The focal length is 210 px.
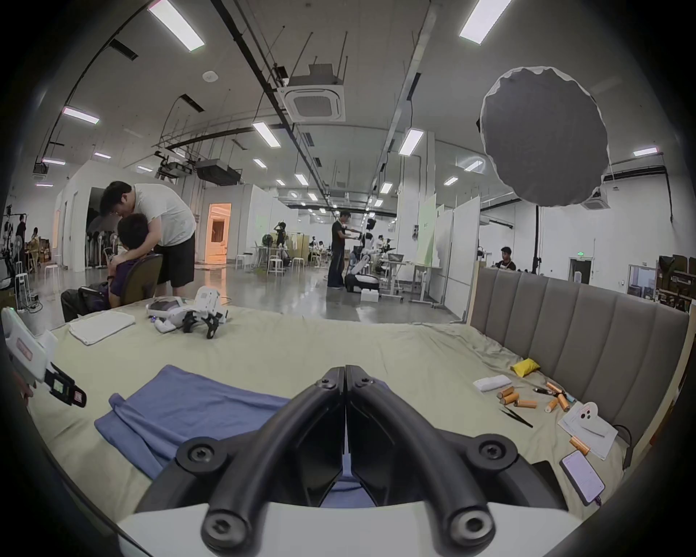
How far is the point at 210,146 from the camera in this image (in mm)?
4874

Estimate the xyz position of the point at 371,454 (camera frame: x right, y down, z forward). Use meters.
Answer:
(0.010, 0.077, 0.069)

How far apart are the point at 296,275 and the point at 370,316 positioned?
3.262 meters

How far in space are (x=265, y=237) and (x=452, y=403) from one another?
255.33 inches

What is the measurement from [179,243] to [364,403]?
169.2 centimetres

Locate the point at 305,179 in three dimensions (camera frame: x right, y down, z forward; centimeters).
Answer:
(-156.8, -359.7, 679.7)

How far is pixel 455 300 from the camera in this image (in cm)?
284.5

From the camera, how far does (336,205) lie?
737.2 centimetres

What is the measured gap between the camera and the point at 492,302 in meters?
0.863

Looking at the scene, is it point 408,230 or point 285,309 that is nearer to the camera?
point 285,309

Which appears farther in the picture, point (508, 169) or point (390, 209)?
point (390, 209)

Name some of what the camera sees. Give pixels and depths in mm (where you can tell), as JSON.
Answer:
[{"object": "shirt", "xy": [195, 407], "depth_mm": 306}, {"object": "phone", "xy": [582, 478]}, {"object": "grey headboard", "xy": [584, 331]}]

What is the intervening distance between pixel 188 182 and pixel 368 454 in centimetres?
839.6

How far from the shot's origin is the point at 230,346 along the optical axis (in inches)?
24.64

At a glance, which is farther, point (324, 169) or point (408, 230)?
point (324, 169)

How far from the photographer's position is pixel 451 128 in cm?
406.7

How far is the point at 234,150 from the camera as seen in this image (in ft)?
17.452

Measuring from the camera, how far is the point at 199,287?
328.4cm
